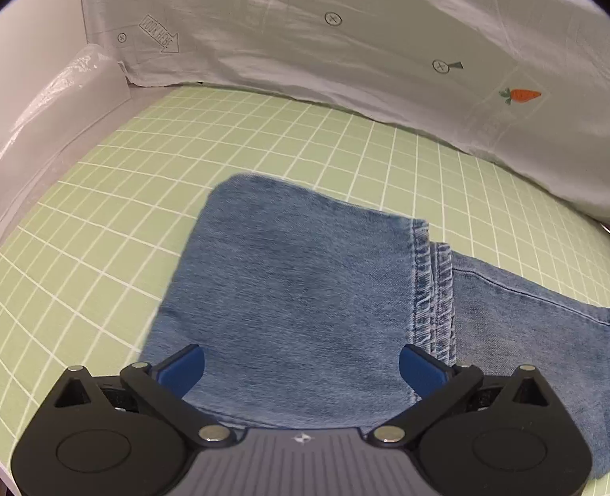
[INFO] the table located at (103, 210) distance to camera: 277 millimetres
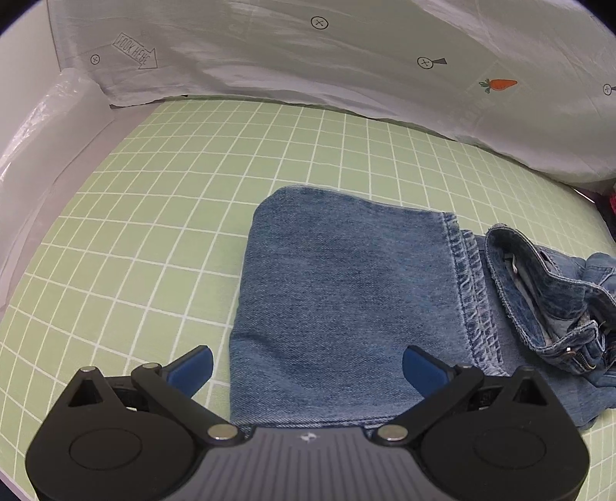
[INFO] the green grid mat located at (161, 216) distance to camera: 276 millimetres
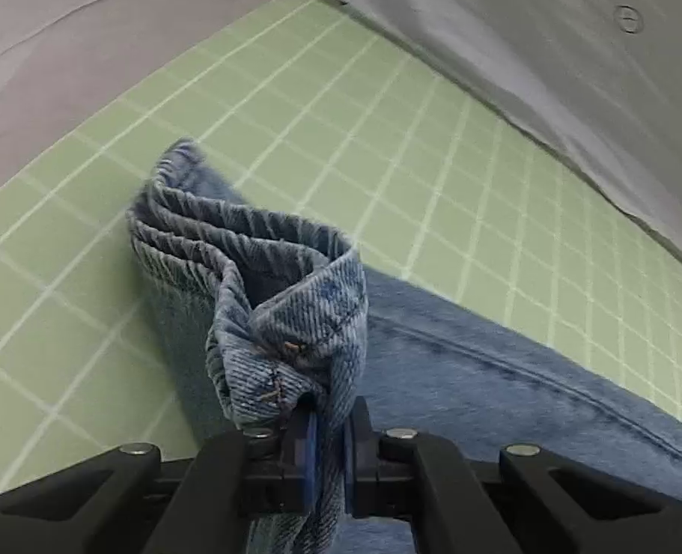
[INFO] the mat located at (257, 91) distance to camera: 379 millimetres
